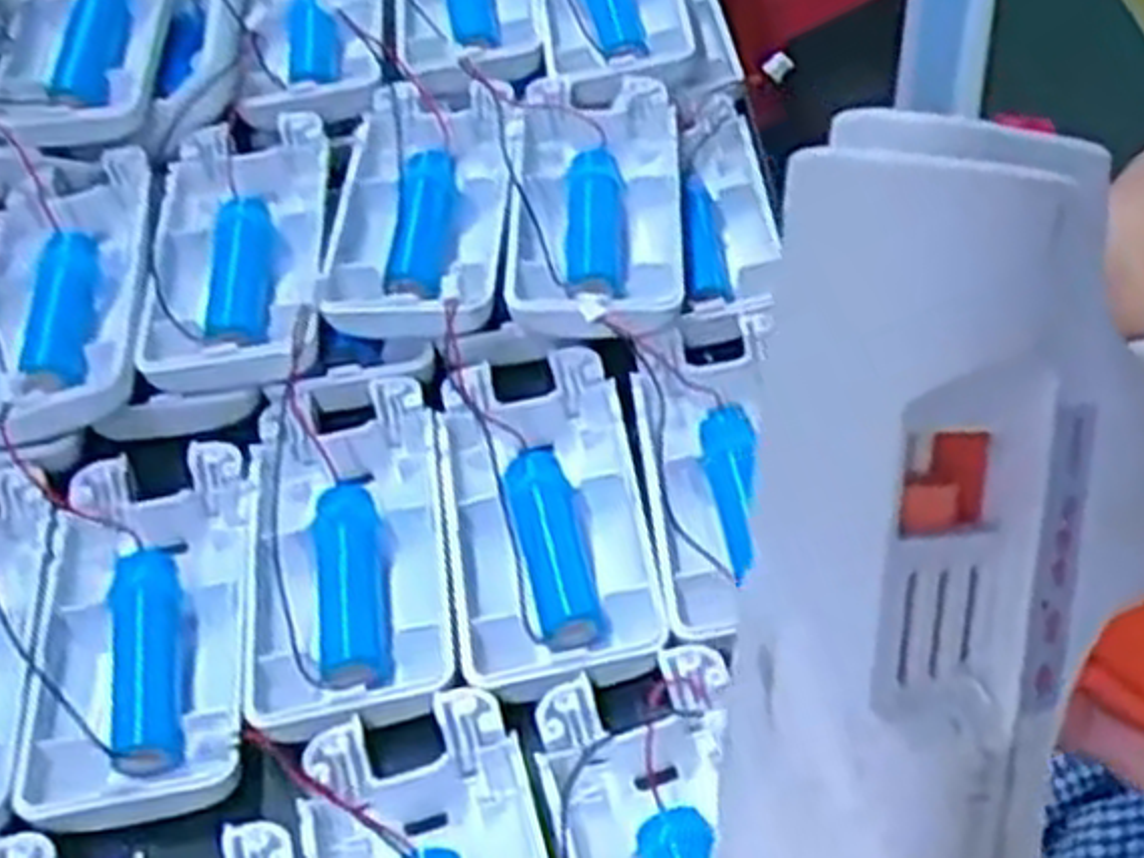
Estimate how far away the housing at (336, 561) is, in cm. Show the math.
Edges: (377, 377), (377, 726)
Physical span ≈ 8.1 cm
Span in the image = 726 - 377 = 349 px
Focal length ≈ 1450 px
Distance = focal length * physical span / span in the image = 1450 * 8.1 / 349 = 33.7 cm
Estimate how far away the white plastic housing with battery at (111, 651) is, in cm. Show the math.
Edges: (118, 457), (110, 831)
Physical span ≈ 8.4 cm
Span in the image = sqrt((118 - 110)^2 + (831 - 457)^2) = 374 px
Distance = focal length * physical span / span in the image = 1450 * 8.4 / 374 = 32.6 cm
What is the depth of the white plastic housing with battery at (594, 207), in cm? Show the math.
Edges: (561, 80), (561, 339)
Physical span ≈ 7.0 cm
Span in the image = 339 - 80 = 259 px
Distance = focal length * physical span / span in the image = 1450 * 7.0 / 259 = 39.2 cm
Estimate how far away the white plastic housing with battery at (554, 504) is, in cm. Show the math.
Edges: (483, 363), (537, 700)
Physical span ≈ 8.1 cm
Span in the image = sqrt((537 - 483)^2 + (700 - 363)^2) = 341 px
Distance = focal length * physical span / span in the image = 1450 * 8.1 / 341 = 34.4 cm
